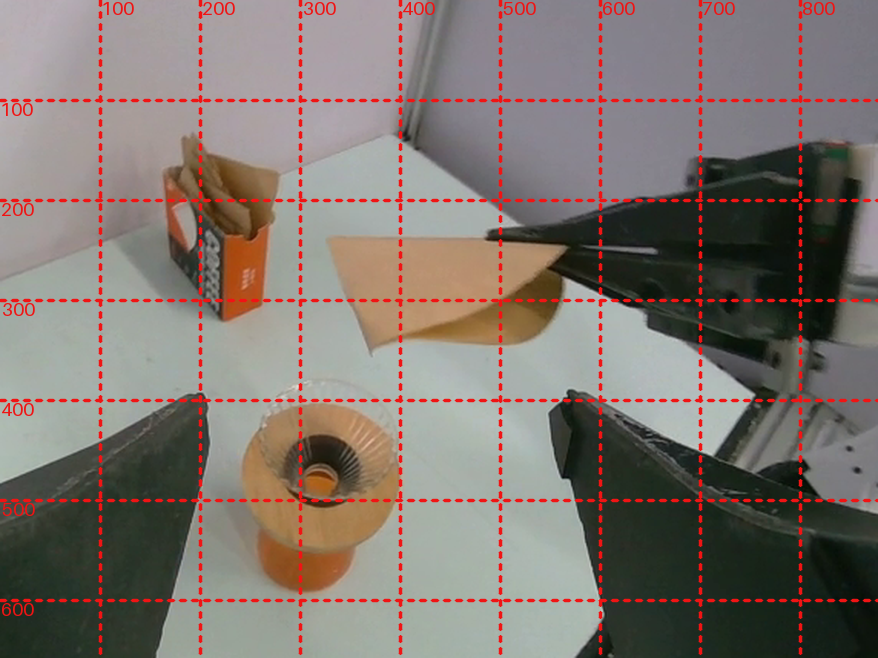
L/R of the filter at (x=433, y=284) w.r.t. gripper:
right
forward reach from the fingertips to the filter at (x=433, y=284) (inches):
3.0
